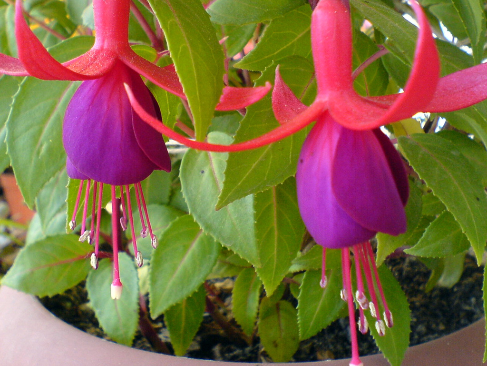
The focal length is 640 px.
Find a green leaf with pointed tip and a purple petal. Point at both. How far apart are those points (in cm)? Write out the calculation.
Green leaf with pointed tip: at (185, 40), depth ≈ 16.4 cm
Purple petal: at (323, 192), depth ≈ 16.7 cm
Offset across the image ≈ 5.3 cm
Depth offset = 16.7 - 16.4 = 0.3 cm
Straight-line distance = √(offset across the image² + depth offset²) = √(5.3² + 0.3²) = 5.3 cm
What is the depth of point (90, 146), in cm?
17.4
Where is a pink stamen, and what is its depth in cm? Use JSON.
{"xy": [115, 245], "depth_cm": 20.6}
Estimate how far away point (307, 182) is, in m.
0.170
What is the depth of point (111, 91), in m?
0.173
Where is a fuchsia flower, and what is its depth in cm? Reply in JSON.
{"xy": [107, 104], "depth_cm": 17.2}
